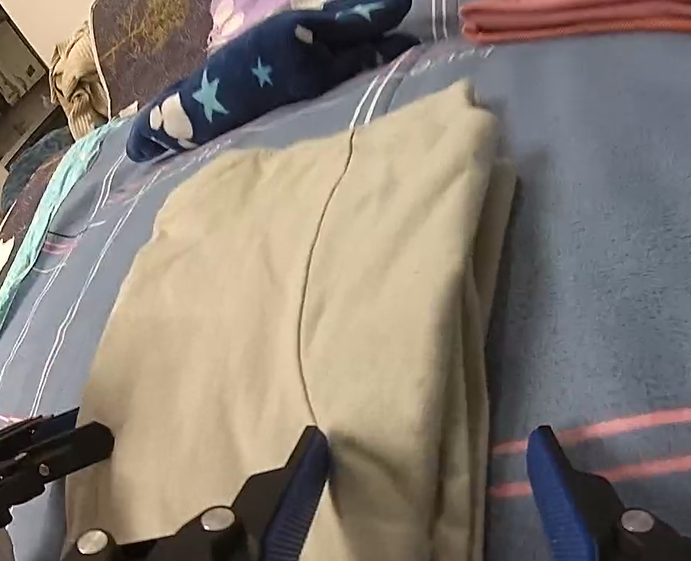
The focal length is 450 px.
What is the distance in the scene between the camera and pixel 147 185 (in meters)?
0.48

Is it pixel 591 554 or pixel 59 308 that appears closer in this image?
pixel 591 554

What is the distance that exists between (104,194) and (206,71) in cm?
41.5

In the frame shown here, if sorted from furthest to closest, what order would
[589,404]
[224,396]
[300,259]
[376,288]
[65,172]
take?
[65,172], [300,259], [224,396], [376,288], [589,404]

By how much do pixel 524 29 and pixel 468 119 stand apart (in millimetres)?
167

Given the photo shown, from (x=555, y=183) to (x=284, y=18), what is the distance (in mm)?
311

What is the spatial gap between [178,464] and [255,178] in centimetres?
18.0

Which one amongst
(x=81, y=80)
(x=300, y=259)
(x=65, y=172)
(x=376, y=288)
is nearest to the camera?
(x=376, y=288)

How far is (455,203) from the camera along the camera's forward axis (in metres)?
0.15

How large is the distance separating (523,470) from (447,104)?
17.2 centimetres

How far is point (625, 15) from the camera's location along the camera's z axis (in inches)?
8.57

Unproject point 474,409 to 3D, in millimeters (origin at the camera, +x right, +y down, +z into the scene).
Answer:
(38, 39, 125)

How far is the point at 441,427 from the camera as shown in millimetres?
116

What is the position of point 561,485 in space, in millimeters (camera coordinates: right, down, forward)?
(45, 44, 80)

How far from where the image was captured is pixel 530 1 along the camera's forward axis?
0.26m

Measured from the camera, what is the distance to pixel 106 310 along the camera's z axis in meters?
0.33

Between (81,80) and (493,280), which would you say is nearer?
(493,280)

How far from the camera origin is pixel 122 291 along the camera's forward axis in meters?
0.26

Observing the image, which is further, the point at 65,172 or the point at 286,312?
the point at 65,172

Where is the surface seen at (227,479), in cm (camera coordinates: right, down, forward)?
(-4.5, 7.0, 14.7)

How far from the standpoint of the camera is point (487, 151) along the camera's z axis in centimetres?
15.9

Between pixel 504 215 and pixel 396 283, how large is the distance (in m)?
0.06

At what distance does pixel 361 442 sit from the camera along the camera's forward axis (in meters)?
0.12
